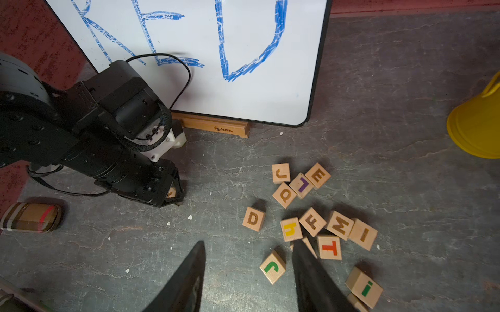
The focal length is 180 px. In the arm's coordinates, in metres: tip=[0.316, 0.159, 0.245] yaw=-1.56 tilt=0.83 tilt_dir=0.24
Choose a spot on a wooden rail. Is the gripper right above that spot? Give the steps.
Wooden rail: pixel (216, 126)
Spot straight below the gripper: (280, 229)
Error right in the image ≈ -0.103 m
Error up in the image ≈ 0.168 m
Image right, in the arm's axes = (cos(yaw), sin(yaw)) = (cos(-1.56), sin(-1.56)) = (0.011, -1.000)
Image up, in the arm's axes = (-sin(yaw), cos(yaw)) = (1.000, 0.011)
Move = error right × image right + error up × image up = -0.103 × (0.011, -1.000) + 0.168 × (1.000, 0.011) = (0.167, 0.105) m
Target = tip + move = (0.316, 0.159) + (0.167, 0.105) = (0.483, 0.264) m
Length of the move = √(0.167² + 0.105²) = 0.197 m
Lined up (within 0.02 m)? 0.197 ≥ 0.02, so no
